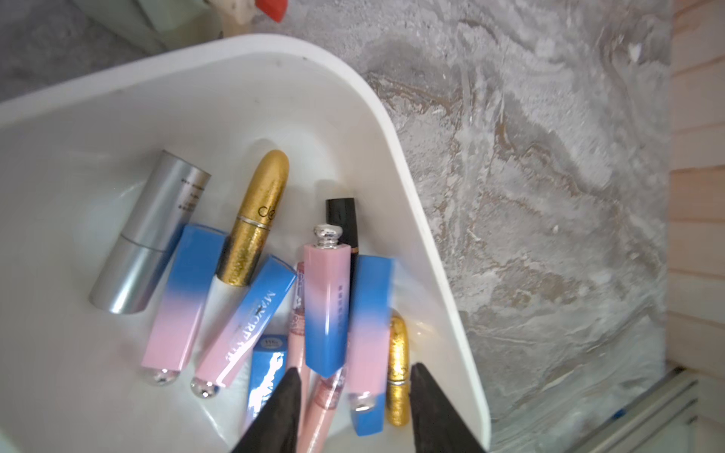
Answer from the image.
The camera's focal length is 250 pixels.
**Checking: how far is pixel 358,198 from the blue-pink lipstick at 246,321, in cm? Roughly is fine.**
approx 9 cm

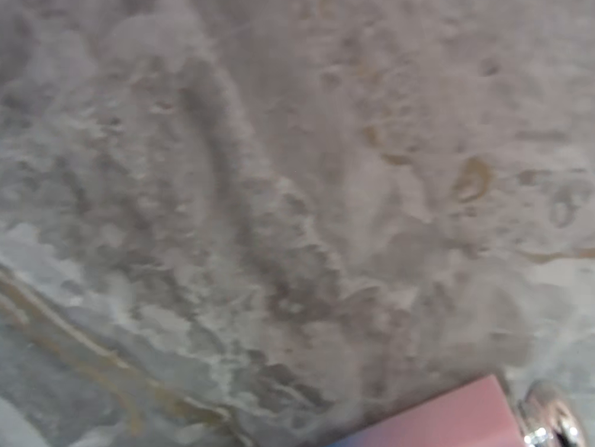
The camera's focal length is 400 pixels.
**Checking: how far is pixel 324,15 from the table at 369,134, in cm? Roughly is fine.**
approx 2 cm

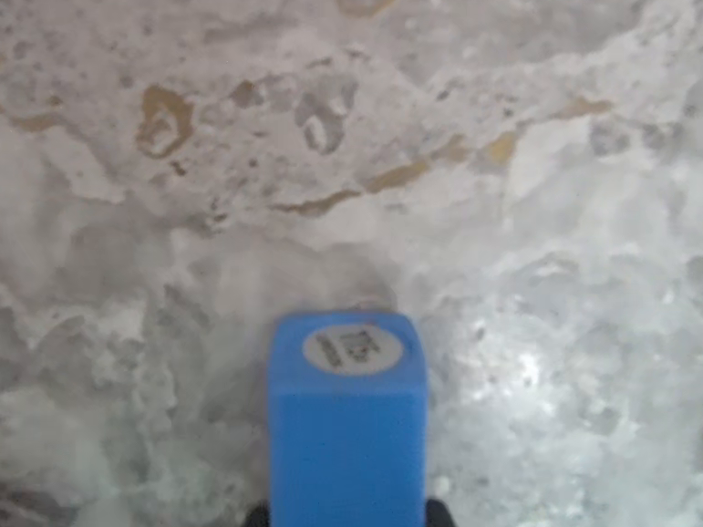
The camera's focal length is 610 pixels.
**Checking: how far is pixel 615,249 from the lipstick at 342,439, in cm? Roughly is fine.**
approx 5 cm

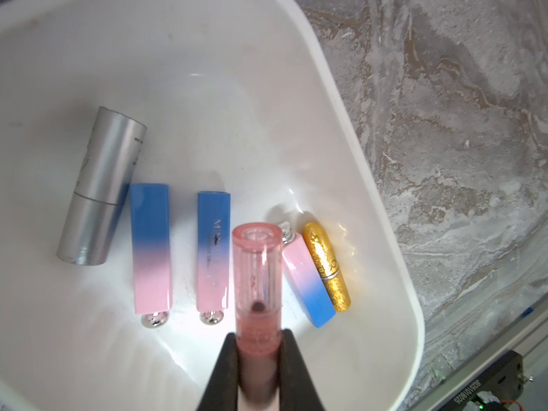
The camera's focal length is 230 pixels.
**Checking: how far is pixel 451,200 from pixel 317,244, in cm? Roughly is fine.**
approx 17 cm

